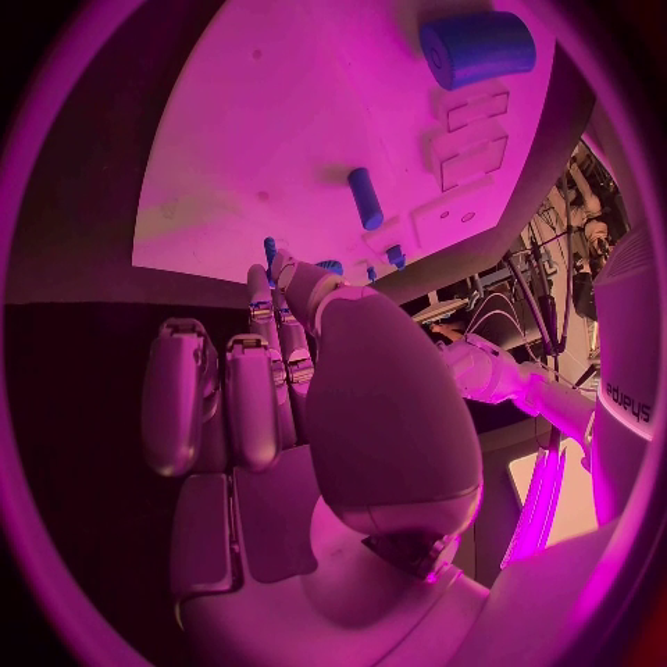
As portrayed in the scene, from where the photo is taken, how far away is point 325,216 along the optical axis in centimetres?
17.4

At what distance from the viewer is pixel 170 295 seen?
20.2 centimetres

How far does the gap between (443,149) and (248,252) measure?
0.686 ft

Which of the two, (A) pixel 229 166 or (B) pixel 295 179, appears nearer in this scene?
(A) pixel 229 166

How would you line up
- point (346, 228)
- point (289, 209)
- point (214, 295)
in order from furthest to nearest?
point (214, 295) > point (346, 228) > point (289, 209)

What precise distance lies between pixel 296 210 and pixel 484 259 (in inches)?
22.13

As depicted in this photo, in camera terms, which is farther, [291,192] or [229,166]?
[291,192]

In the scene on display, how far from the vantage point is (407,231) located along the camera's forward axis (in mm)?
227

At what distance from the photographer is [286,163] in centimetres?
11.2

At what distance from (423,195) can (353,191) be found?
100 millimetres

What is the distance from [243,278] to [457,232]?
338mm

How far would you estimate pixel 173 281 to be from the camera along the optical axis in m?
0.183

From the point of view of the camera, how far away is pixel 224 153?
0.090 m

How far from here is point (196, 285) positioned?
21.4 centimetres

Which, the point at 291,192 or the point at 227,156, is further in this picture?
the point at 291,192

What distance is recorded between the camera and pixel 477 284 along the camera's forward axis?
108.1cm

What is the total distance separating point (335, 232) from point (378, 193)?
64mm

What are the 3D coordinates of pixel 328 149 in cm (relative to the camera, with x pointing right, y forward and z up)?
(0.0, 10.8, 10.4)

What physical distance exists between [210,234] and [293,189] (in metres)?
0.089

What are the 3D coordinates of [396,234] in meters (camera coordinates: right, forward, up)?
(0.092, 0.228, 0.107)

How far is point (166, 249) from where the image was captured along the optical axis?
0.139 meters

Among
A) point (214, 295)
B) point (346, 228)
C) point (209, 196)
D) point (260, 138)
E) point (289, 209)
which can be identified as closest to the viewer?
point (260, 138)

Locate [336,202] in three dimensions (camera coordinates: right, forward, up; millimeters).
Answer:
(8, 159, 98)
